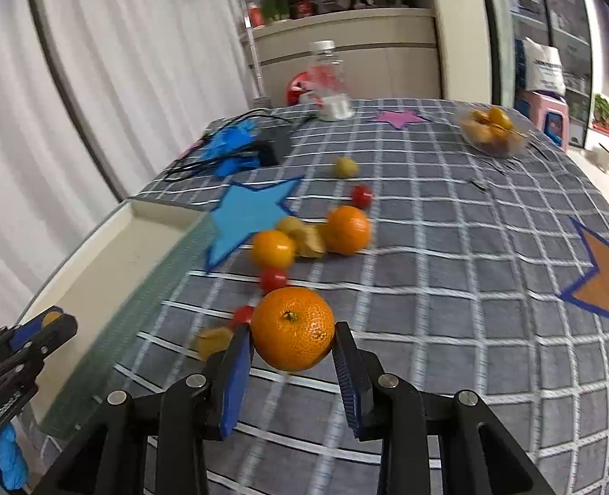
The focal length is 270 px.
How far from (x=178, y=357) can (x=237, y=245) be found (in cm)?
12.4

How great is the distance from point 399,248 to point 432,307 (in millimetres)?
61

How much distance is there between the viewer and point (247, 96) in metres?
1.455

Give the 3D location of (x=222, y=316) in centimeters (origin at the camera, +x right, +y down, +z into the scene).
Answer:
(-6.5, 5.5, 20.1)

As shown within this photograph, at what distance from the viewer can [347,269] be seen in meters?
0.210

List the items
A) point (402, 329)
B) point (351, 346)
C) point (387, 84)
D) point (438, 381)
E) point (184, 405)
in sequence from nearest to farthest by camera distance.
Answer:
point (184, 405)
point (351, 346)
point (438, 381)
point (402, 329)
point (387, 84)

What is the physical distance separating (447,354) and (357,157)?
275 mm

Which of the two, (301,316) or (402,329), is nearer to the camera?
(301,316)

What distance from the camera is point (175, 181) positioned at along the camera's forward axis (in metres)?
0.426

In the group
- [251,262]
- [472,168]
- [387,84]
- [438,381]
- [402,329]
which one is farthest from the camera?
[387,84]

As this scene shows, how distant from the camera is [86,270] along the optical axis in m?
0.295

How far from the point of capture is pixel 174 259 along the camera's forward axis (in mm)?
231

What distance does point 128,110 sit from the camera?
0.645 meters

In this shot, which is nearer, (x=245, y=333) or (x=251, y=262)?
(x=245, y=333)

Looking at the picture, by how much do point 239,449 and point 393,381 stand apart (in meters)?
0.115

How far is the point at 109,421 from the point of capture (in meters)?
0.046

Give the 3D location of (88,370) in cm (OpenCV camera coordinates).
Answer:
(-18.2, 10.2, 15.4)

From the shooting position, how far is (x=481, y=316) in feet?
0.499

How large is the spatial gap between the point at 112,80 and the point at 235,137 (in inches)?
23.28

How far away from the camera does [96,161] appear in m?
0.592

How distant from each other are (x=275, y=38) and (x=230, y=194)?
1434 mm

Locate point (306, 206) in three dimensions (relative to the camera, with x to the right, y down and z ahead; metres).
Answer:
(0.002, -0.043, 0.283)

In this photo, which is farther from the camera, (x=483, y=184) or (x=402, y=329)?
(x=483, y=184)
